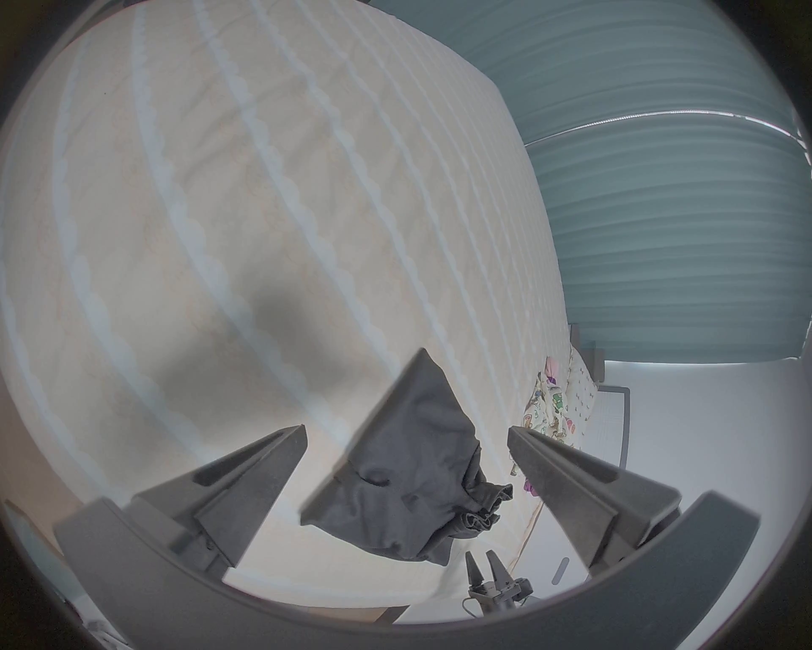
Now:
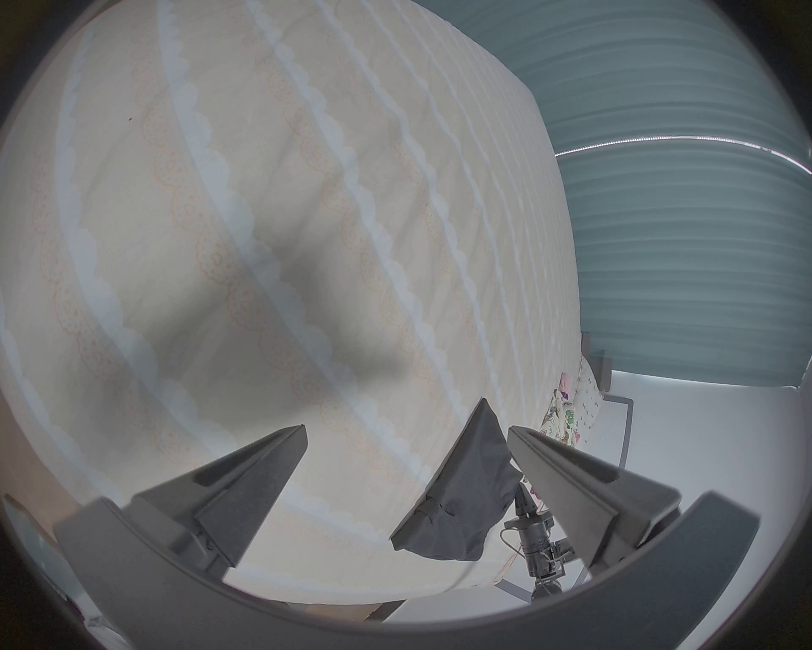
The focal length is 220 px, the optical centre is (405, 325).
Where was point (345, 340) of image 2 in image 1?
[219, 235]
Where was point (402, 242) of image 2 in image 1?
[294, 160]
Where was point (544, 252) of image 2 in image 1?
[505, 217]
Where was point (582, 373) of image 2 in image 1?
[573, 363]
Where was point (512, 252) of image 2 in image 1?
[453, 200]
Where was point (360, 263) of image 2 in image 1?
[244, 173]
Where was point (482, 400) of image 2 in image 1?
[421, 351]
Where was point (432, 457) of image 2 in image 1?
[346, 408]
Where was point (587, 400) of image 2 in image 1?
[580, 391]
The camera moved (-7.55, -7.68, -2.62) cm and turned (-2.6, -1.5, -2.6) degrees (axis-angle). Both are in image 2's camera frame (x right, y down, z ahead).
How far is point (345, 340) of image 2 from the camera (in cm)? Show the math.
Same point in image 1: (219, 235)
Lens distortion: too large to triangulate
Depth ≈ 13.4 cm
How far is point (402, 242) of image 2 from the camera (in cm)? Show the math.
Same point in image 1: (294, 160)
Lens distortion: too large to triangulate
Depth ≈ 15.8 cm
